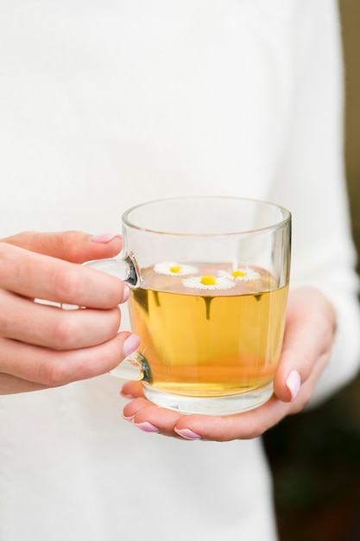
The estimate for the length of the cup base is 0.058 m.
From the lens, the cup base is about 0.488 m away.
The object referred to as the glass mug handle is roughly 0.057 m long.
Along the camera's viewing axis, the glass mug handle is 0.472 m out.
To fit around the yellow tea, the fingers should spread 0.070 m.
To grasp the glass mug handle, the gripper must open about 0.027 m.
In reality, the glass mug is 0.095 m wide.
